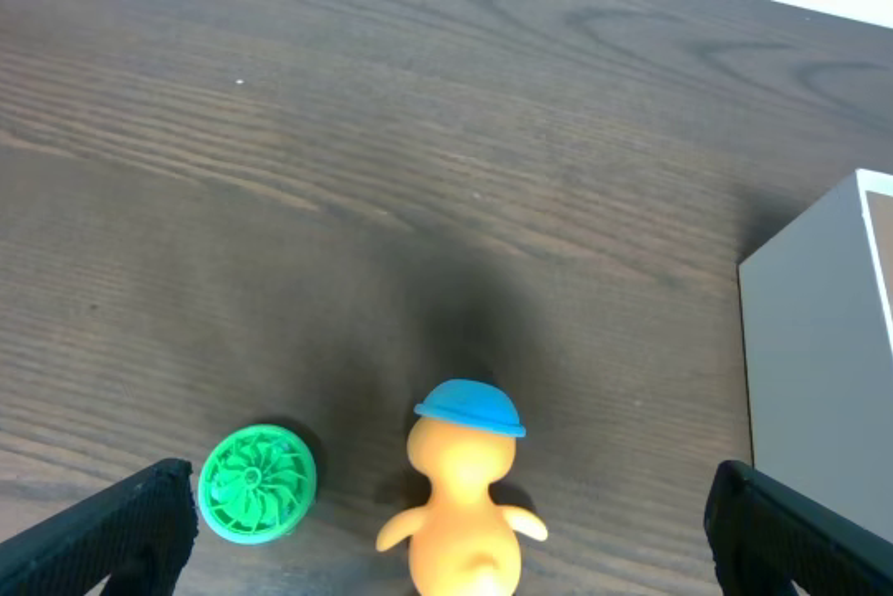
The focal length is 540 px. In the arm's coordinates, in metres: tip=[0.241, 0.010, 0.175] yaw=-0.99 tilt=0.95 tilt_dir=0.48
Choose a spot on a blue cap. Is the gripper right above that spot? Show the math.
Blue cap: pixel (463, 403)
Going straight down, the gripper lands at: (390, 544)
Gap right in the picture ≈ 0.030 m
Gap up in the picture ≈ 0.060 m
Picture right, in the arm's axes = (cos(yaw), sin(yaw)) = (cos(-0.99), sin(-0.99)) = (0.549, -0.836)
Picture up, in the arm's axes = (-sin(yaw), cos(yaw)) = (0.836, 0.549)
Move = gap right * picture right + gap up * picture up = 0.030 * (0.549, -0.836) + 0.060 * (0.836, 0.549) = (0.067, 0.008) m
Goal = tip + move = (0.241, 0.010) + (0.067, 0.008) = (0.308, 0.018) m
Distance to move = sqrt(0.067^2 + 0.008^2) = 0.067 m
Lined up (within 0.02 m)? 0.067 >= 0.02, so no
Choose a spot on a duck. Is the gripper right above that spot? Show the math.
Duck: pixel (460, 528)
Going straight down, the gripper lands at: (390, 544)
Gap right in the picture ≈ 0.029 m
Gap up in the picture ≈ 0.005 m
Picture right, in the arm's axes = (cos(yaw), sin(yaw)) = (cos(-0.99), sin(-0.99)) = (0.549, -0.836)
Picture up, in the arm's axes = (-sin(yaw), cos(yaw)) = (0.836, 0.549)
Move = gap right * picture right + gap up * picture up = 0.029 * (0.549, -0.836) + 0.005 * (0.836, 0.549) = (0.020, -0.021) m
Goal = tip + move = (0.241, 0.010) + (0.020, -0.021) = (0.261, -0.011) m
Distance to move = sqrt(0.020^2 + (-0.021)^2) = 0.029 m
Lined up (within 0.02 m)? 0.029 >= 0.02, so no
